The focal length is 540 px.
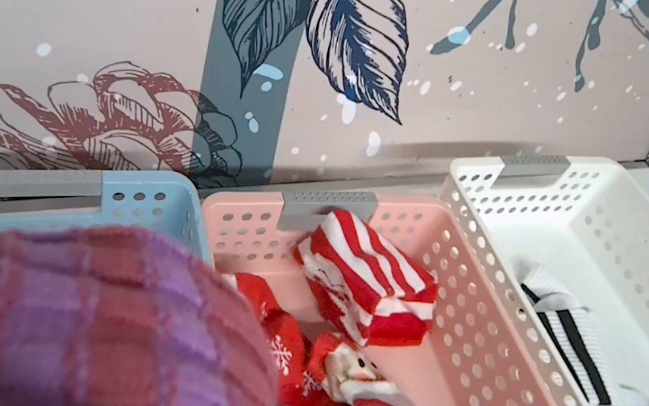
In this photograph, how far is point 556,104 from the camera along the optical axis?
68.1cm

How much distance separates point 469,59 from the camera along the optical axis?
1.867ft

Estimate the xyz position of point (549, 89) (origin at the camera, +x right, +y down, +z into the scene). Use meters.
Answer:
(0.252, -0.126, 0.656)

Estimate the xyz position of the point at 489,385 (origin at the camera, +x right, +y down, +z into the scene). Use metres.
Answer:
(0.113, 0.117, 0.429)

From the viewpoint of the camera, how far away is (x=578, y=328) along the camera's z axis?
48.9 centimetres

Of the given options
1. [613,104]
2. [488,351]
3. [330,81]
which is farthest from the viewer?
[613,104]

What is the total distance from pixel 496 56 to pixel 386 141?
0.138 metres

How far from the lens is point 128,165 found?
47.6cm

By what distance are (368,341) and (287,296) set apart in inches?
2.76

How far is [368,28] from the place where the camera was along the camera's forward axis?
485mm

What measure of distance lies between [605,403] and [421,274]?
0.153m

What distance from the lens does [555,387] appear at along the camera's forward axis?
42.1 cm

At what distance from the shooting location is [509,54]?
0.587m

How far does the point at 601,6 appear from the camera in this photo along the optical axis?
587mm

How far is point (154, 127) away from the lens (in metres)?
0.462

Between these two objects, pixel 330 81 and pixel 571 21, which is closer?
pixel 330 81

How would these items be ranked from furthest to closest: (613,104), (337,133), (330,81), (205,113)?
(613,104), (337,133), (330,81), (205,113)

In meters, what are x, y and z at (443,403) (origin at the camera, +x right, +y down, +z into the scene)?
(0.086, 0.138, 0.456)

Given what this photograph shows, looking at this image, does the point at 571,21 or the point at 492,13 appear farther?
the point at 571,21

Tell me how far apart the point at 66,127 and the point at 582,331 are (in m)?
0.447

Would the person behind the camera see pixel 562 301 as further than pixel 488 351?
Yes

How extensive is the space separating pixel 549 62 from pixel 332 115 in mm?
255
